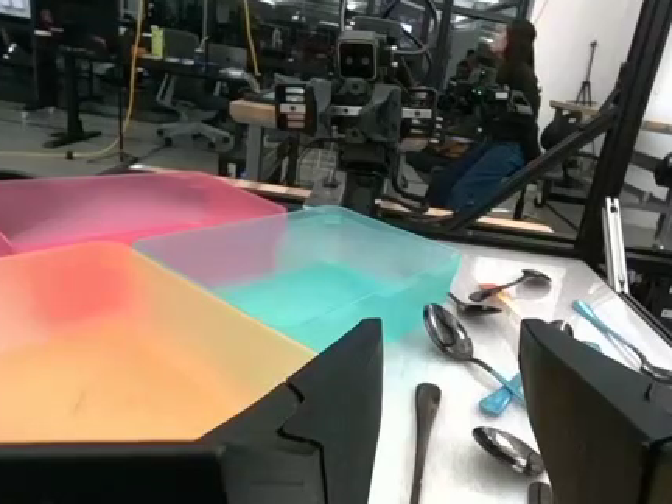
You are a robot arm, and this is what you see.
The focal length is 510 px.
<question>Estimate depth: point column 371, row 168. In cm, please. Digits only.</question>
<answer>72.3</answer>
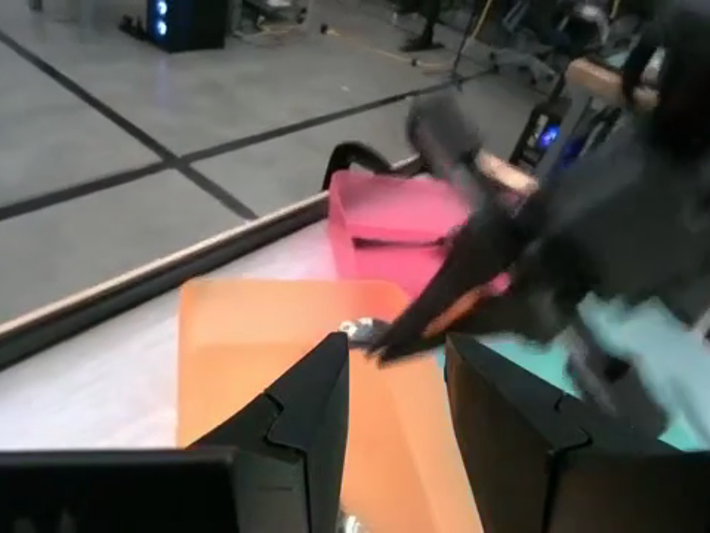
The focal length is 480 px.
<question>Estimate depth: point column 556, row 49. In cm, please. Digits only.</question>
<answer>419.1</answer>
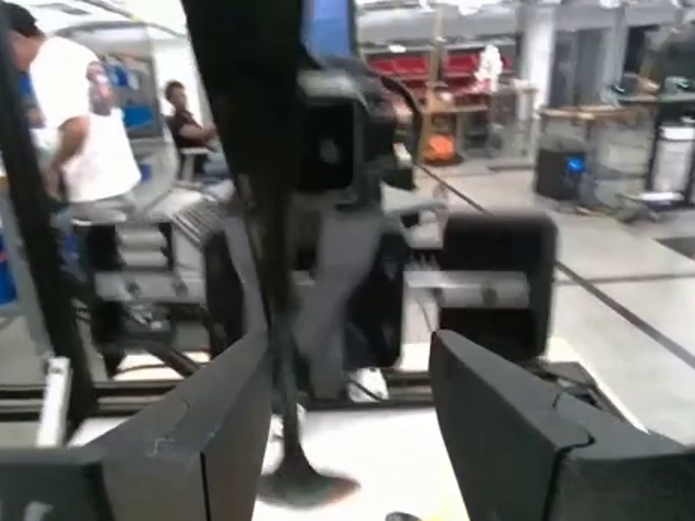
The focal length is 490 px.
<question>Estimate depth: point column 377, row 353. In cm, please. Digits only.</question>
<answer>16.6</answer>
